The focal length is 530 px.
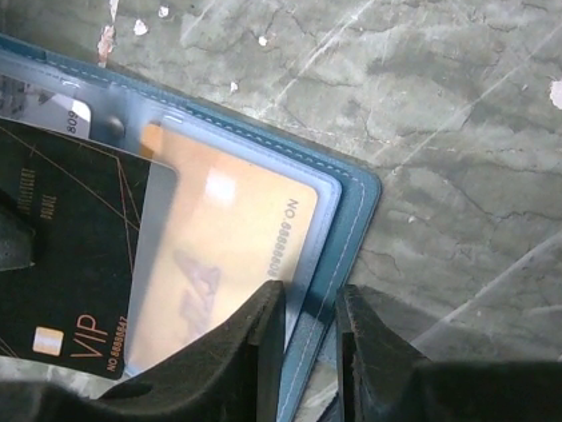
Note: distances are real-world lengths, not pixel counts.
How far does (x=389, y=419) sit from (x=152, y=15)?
13.3 cm

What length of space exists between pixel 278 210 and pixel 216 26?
0.051 m

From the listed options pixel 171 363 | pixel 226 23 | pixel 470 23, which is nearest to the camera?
pixel 171 363

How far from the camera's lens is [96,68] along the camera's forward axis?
0.156 m

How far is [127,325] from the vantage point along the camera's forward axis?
17.4cm

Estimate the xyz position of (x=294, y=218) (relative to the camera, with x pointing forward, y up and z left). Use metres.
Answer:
(0.143, -0.002, -0.004)

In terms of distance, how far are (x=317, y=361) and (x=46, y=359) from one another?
0.091 metres

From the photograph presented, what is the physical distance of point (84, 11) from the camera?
0.503 ft

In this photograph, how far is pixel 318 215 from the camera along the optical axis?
0.461ft

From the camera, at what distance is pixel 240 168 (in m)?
0.144

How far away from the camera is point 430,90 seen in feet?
0.421

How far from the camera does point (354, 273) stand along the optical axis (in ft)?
0.496

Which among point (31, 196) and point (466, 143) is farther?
point (31, 196)

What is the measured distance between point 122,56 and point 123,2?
0.048 feet

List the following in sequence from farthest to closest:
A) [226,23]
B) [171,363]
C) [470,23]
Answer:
[226,23] → [470,23] → [171,363]

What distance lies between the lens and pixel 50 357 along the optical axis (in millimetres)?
180

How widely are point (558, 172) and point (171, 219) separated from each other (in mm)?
105

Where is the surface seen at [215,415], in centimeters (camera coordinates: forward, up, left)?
(6.2, -2.4, 0.8)

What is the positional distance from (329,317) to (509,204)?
60 mm

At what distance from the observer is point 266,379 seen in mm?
105

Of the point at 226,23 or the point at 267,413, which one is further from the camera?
the point at 226,23

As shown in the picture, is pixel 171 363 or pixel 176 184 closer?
pixel 171 363

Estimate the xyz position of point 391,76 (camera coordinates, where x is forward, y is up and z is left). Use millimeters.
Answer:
(130, 33, -28)
